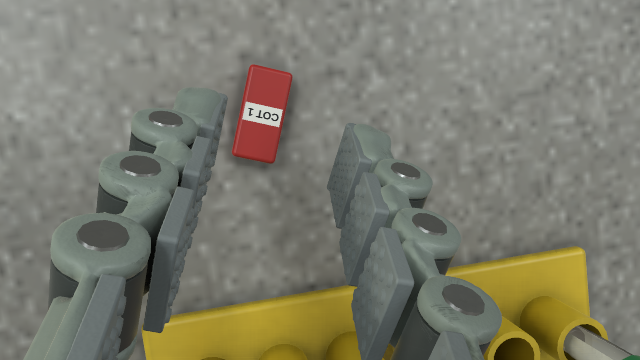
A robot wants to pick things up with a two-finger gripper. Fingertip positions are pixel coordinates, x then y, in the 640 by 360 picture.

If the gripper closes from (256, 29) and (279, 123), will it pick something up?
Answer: No

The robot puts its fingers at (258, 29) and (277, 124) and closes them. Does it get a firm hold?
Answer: No

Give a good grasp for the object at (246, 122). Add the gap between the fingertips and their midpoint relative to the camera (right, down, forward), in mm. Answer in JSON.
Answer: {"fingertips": [[211, 103], [308, 124]], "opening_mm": 41, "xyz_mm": [-24, -27, 235]}

